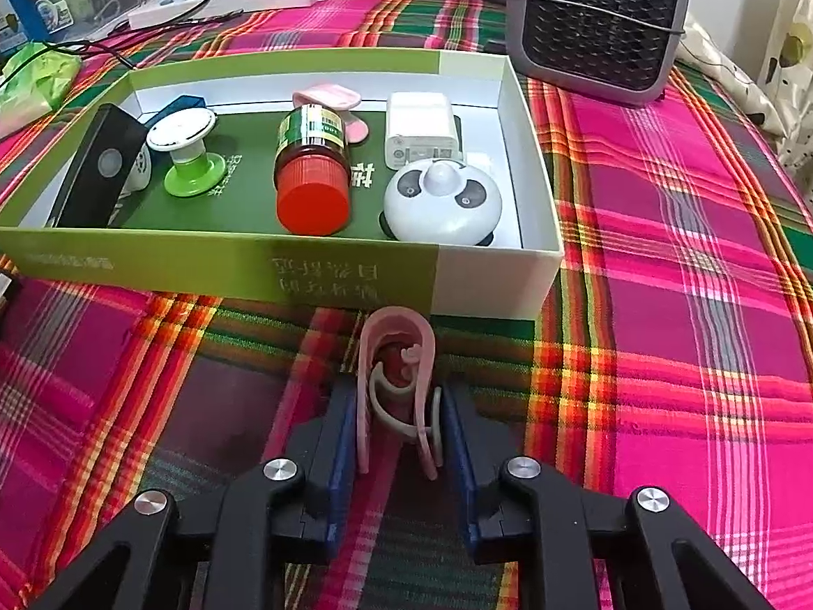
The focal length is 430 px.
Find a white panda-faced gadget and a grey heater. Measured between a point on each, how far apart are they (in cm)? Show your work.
White panda-faced gadget: pixel (444, 202), depth ≈ 15.3 cm
Grey heater: pixel (601, 7), depth ≈ 19.9 cm
Gap across the image ≈ 17.3 cm
Depth gap = 19.9 - 15.3 = 4.6 cm
Distance = sqrt(gap across the image^2 + depth gap^2) = sqrt(17.3^2 + 4.6^2) = 17.9 cm
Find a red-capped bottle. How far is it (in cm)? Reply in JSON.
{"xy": [313, 174], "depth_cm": 14.7}
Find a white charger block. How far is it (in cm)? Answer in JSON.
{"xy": [423, 136], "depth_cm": 17.8}
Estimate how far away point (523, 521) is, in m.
0.067
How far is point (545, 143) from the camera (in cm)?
20.9
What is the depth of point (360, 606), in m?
0.090
